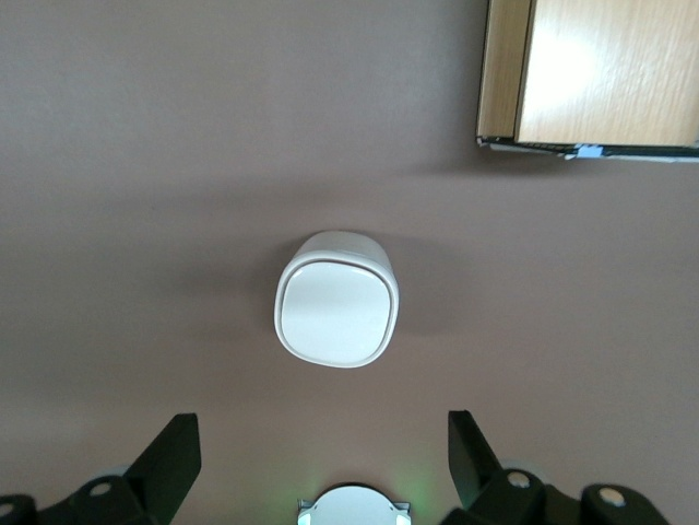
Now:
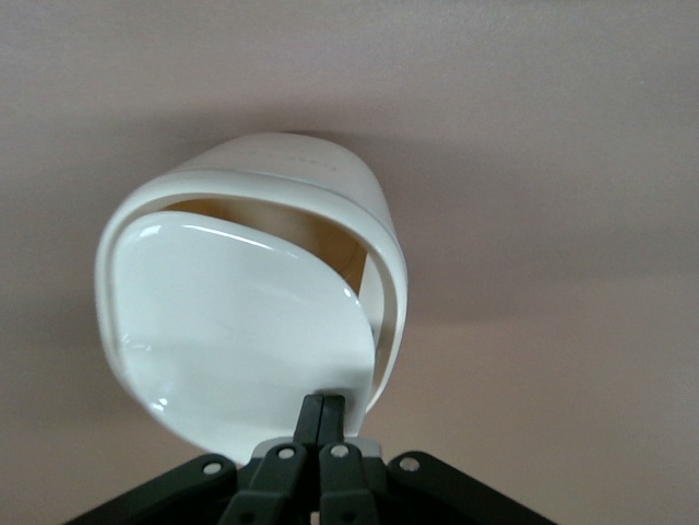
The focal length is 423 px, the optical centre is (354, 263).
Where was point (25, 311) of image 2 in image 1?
[187, 317]
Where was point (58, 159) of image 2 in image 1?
[229, 237]
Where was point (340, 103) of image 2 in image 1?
[371, 218]
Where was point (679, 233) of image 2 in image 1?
[543, 288]
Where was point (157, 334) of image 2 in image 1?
[300, 312]
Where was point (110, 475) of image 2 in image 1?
[208, 432]
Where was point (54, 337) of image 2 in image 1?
[199, 334]
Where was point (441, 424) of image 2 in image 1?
[420, 401]
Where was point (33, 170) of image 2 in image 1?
[214, 241]
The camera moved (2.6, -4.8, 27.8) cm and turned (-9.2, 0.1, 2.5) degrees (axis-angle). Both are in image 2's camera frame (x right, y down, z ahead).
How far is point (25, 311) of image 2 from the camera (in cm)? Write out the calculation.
Same point in image 1: (187, 317)
Lens distortion: small
With the camera's turn undone = (187, 317) rotated by (9.2, -0.1, -2.5) degrees = (189, 256)
Parallax in x = 189 - 25 = 164 px
Pixels from centre = 189 - 354 = -165 px
Depth = (focal length * move right - pixels from centre * move ahead) / parallax = (423 * 2.6 - (-165) * 27.8) / 164 = (1099.8 - (-4587)) / 164 = 5686.8 / 164 = 34.7 cm
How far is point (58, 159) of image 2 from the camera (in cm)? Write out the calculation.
Same point in image 1: (229, 237)
Lens distortion: small
With the camera's turn undone = (229, 237) rotated by (9.2, -0.1, -2.5) degrees = (223, 173)
Parallax in x = 223 - 58 = 165 px
Pixels from centre = 223 - 354 = -131 px
Depth = (focal length * move right - pixels from centre * move ahead) / parallax = (423 * 2.6 - (-131) * 27.8) / 165 = (1099.8 - (-3641.8)) / 165 = 4741.6 / 165 = 28.7 cm
